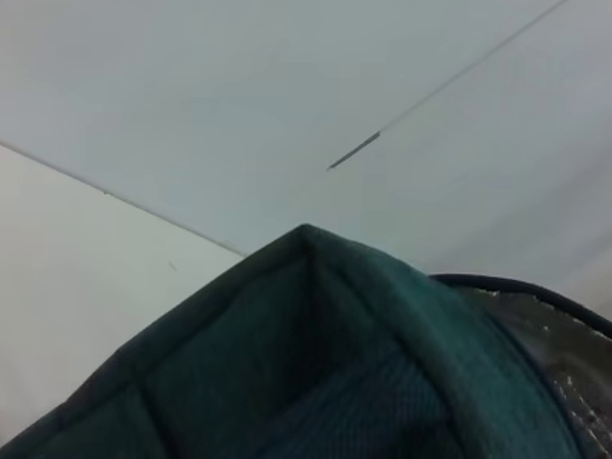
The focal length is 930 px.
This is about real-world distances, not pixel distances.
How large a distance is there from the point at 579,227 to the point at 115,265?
29.77 inches

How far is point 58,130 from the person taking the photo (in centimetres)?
48.7

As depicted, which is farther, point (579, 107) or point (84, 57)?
point (579, 107)

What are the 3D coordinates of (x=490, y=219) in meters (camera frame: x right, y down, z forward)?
(0.186, -0.010, 0.950)

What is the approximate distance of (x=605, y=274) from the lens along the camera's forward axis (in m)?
1.431

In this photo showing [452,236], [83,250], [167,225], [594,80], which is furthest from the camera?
[452,236]

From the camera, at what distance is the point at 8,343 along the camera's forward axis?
1.232 feet

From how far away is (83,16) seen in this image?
0.425m

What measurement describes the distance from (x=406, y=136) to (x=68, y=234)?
0.299m

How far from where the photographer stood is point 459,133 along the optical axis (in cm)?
73.5

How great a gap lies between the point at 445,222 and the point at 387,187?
156 mm

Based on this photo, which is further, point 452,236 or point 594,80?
point 452,236

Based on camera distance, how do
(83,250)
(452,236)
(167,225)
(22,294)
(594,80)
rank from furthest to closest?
(452,236) → (594,80) → (167,225) → (83,250) → (22,294)

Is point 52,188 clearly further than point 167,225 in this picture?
No

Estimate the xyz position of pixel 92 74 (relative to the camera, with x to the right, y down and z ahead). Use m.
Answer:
(-0.106, -0.077, 0.461)

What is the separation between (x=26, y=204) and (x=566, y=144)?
1.838ft

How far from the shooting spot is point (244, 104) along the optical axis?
55.2 cm

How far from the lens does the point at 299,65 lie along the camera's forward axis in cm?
54.3

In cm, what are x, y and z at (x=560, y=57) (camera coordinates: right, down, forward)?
(18.9, -12.8, 70.5)

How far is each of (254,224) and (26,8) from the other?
0.315m

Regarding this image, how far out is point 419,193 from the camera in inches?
31.47

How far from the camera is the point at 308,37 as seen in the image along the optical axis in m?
0.524

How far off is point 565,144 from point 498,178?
0.071 meters
